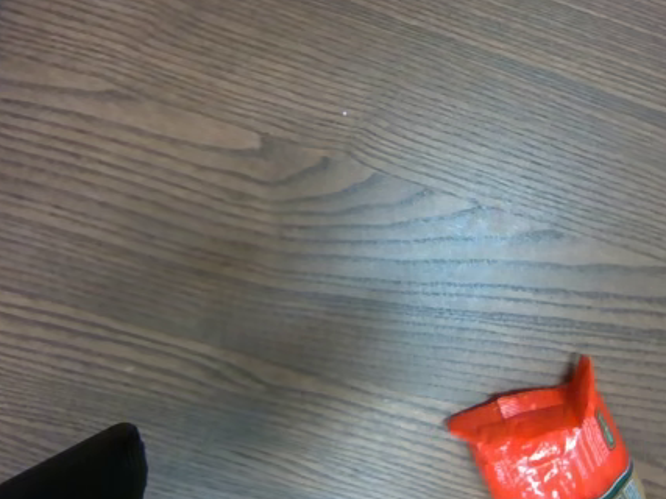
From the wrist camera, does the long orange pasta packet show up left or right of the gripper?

Right

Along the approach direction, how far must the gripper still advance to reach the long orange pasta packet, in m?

0.156 m

